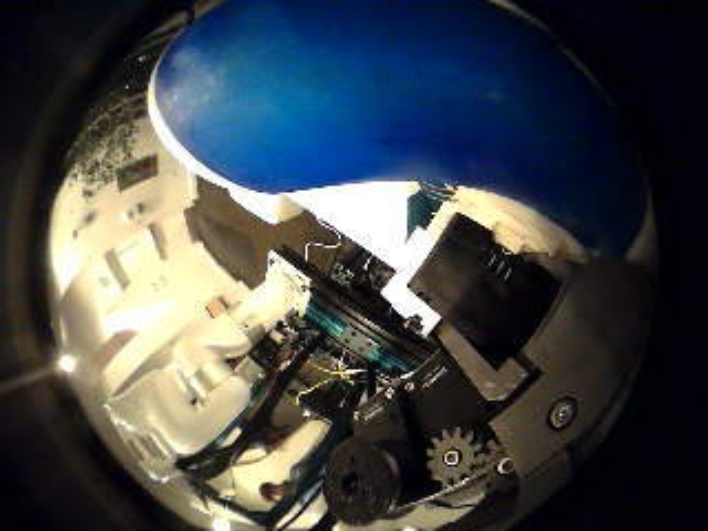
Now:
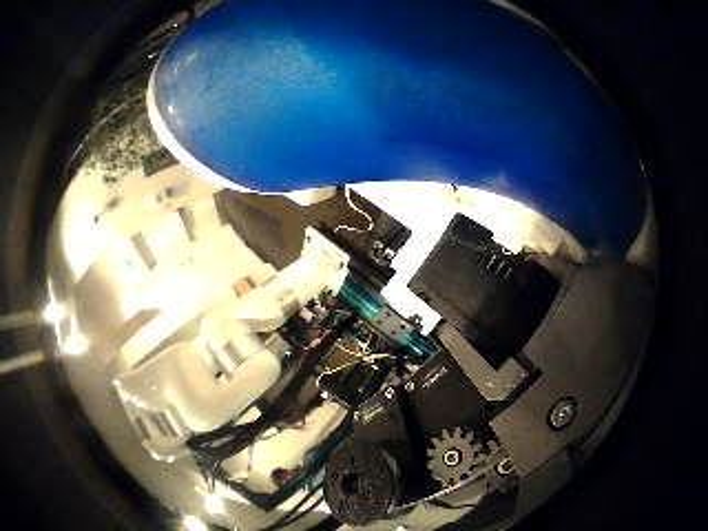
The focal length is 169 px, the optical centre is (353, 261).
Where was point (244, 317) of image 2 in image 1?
[212, 343]
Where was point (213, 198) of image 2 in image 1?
[183, 214]
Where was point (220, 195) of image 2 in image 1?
[189, 212]
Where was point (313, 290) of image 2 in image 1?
[279, 313]
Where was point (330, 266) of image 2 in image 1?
[293, 289]
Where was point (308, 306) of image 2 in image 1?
[277, 328]
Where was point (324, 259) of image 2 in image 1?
[286, 283]
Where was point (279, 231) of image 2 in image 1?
[251, 248]
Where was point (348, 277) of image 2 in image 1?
[312, 299]
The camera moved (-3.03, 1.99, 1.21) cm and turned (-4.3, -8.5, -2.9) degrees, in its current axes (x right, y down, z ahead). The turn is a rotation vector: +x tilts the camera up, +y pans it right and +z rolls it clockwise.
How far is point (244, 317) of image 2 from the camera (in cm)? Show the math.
Same point in image 1: (212, 343)
Lens distortion: too large to triangulate
Depth by eye ≈ 25.8 cm
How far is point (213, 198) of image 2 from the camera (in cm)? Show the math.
Same point in image 1: (183, 214)
Lens distortion: too large to triangulate
Depth by eye ≈ 224.7 cm
